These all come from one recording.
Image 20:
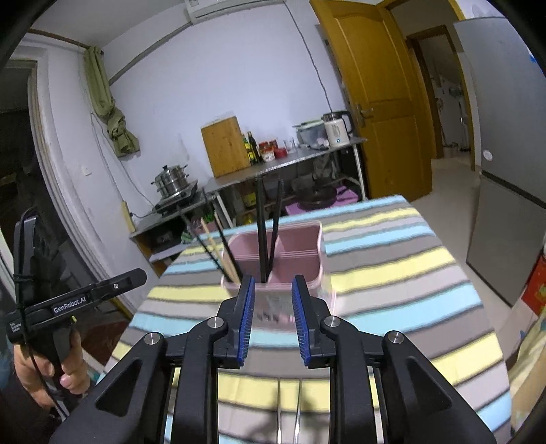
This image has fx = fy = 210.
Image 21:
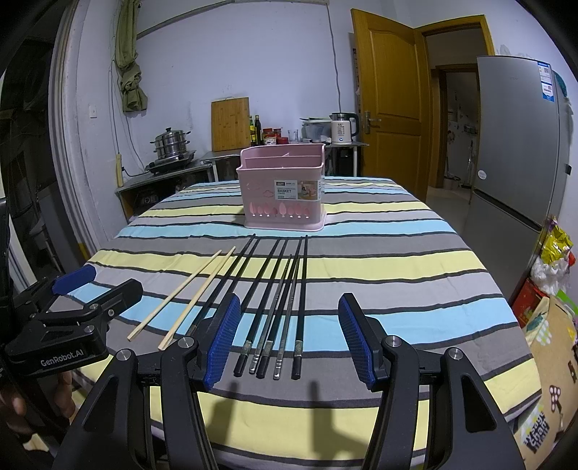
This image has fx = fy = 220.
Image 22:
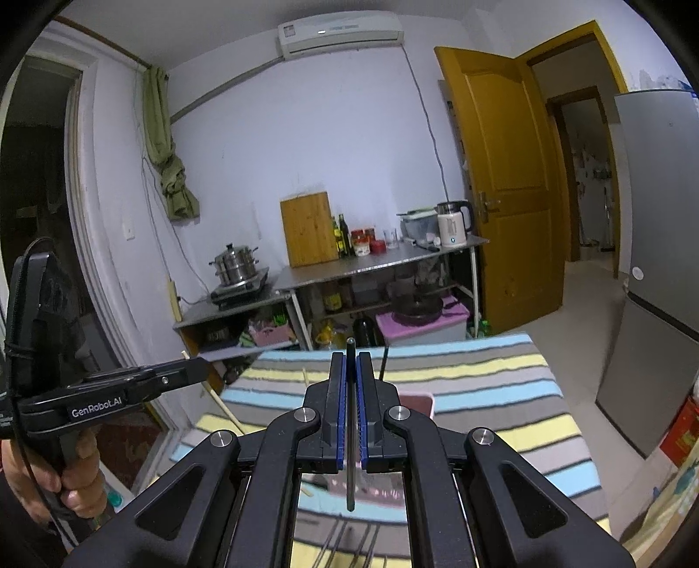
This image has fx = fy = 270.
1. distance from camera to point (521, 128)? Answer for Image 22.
1.22 m from the camera.
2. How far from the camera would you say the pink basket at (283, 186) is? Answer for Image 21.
Approximately 0.35 m.
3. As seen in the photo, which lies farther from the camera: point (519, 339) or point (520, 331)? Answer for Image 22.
That's point (520, 331).
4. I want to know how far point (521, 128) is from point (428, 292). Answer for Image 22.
They're about 1.29 m apart.
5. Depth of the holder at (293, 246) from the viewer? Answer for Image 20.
That's 0.32 m.
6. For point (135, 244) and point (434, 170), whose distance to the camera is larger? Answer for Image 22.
I think point (434, 170).
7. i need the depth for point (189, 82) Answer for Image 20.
1.32 m from the camera.
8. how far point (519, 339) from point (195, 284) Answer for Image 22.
~1.83 m
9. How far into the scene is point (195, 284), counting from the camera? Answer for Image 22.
1.63 m.
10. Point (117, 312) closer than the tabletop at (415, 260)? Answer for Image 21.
yes
